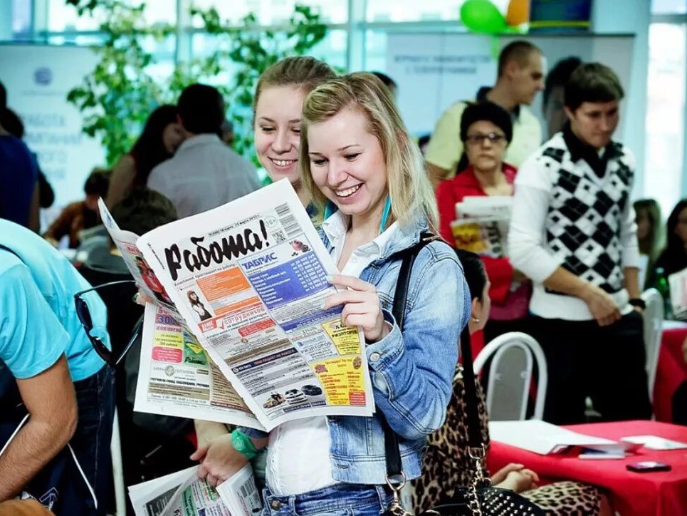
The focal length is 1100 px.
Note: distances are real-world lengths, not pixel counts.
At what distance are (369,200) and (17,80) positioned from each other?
26.2 feet

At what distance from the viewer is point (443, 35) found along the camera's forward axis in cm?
883

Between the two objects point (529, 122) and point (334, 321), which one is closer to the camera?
point (334, 321)

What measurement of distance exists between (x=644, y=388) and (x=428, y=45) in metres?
5.18

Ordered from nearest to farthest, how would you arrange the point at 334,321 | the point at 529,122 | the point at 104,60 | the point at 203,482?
1. the point at 334,321
2. the point at 203,482
3. the point at 529,122
4. the point at 104,60

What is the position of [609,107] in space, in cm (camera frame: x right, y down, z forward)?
(98, -56, 404)

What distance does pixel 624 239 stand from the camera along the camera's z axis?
4.34 m

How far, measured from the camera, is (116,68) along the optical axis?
941cm

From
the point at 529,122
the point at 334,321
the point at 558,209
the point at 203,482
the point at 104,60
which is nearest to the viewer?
the point at 334,321

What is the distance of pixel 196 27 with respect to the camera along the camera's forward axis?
11.2 meters

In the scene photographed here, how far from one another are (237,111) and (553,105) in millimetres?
3661

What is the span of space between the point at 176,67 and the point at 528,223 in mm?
6607

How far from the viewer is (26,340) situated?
81.9 inches

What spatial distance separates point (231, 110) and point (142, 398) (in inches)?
309

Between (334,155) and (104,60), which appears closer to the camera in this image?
(334,155)

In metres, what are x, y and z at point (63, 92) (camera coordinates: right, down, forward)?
(-2.42, -1.43, 9.47)

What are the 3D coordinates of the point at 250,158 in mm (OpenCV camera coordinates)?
(-817, -870, 9599)

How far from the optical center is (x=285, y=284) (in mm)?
1691

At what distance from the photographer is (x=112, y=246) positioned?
369 cm

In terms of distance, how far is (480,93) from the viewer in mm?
5671

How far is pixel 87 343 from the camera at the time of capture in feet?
7.71

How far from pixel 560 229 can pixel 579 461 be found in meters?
1.29

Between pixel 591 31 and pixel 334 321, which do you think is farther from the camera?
pixel 591 31
